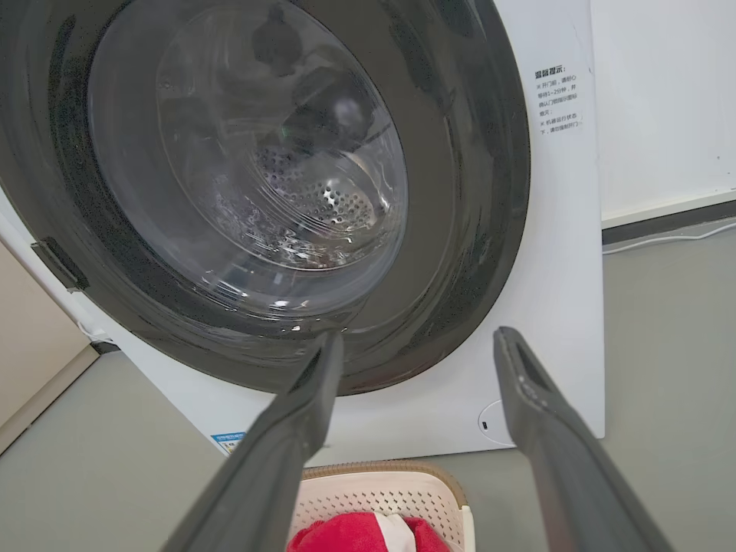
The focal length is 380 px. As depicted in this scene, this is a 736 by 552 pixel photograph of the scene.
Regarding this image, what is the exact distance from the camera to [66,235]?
0.39m

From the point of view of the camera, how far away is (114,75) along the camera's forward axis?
1.046ft

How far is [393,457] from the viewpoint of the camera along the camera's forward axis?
1.674 ft

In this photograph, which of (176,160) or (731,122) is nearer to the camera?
(176,160)

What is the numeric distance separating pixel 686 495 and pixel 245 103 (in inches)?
23.76

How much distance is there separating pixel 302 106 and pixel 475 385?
1.076ft

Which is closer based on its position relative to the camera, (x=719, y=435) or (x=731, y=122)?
(x=719, y=435)

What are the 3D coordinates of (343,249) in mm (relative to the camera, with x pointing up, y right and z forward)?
(25, -22, 363)

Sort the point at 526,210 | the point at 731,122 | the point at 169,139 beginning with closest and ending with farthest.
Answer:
the point at 526,210, the point at 169,139, the point at 731,122

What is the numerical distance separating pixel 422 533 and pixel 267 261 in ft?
1.04

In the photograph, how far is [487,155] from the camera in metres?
0.24

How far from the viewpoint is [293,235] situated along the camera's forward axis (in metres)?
0.38

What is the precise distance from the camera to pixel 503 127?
0.23 meters

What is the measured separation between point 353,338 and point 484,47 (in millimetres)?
257

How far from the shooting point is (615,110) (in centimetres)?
59.7

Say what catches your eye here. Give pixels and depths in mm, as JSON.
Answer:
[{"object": "basket", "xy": [374, 491], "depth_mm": 387}]

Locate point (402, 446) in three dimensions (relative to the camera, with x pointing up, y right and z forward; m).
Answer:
(-0.230, 0.048, 0.493)

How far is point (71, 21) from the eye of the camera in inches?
11.10
